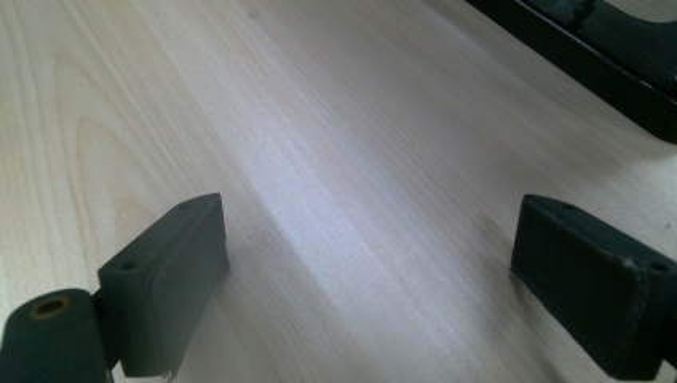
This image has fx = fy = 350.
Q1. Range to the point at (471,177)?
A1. I'd estimate 0.115 meters.

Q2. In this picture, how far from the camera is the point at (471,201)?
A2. 0.111 meters or so.

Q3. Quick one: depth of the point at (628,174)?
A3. Roughly 0.114 meters.

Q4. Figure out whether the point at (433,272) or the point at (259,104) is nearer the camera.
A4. The point at (433,272) is in front.

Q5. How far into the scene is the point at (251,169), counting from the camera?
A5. Around 0.117 meters.

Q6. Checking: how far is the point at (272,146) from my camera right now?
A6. Close to 0.121 meters.

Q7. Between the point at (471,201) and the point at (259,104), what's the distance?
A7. I'd say 0.083 meters.

